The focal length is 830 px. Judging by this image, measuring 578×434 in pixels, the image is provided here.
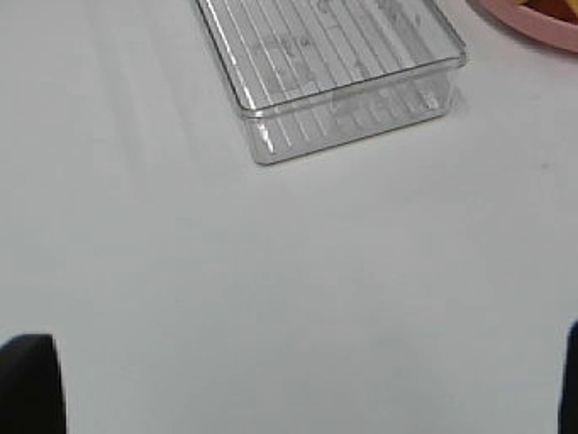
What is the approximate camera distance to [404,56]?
0.526 metres

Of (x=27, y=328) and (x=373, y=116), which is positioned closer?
(x=27, y=328)

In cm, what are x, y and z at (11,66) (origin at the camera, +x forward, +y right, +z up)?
(53.7, -17.8, 9.6)

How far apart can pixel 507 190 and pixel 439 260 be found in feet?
0.202

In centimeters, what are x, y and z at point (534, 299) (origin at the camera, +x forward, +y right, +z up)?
(41.2, 12.1, -4.0)

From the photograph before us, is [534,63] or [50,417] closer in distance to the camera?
[50,417]

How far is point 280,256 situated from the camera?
1.431 ft

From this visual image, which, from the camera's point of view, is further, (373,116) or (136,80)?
(136,80)

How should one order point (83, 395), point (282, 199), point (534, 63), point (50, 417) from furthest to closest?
1. point (534, 63)
2. point (282, 199)
3. point (83, 395)
4. point (50, 417)

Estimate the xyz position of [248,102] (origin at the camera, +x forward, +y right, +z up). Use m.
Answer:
(0.507, -0.025, 0.070)

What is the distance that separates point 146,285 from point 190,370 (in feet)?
0.180

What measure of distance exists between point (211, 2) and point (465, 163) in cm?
21.8

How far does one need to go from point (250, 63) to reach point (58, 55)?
125 mm

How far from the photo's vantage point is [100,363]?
0.403 m

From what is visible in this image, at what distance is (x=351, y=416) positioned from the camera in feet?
1.247

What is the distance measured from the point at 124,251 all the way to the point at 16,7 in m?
0.233

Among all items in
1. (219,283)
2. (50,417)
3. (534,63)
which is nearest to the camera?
(50,417)

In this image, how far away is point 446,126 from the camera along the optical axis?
48.7 cm

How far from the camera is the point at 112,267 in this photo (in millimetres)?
437

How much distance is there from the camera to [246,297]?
42.1cm

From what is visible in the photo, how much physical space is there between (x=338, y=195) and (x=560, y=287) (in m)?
0.125

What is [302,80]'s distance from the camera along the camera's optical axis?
51.7 cm

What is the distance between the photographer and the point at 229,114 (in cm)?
50.3
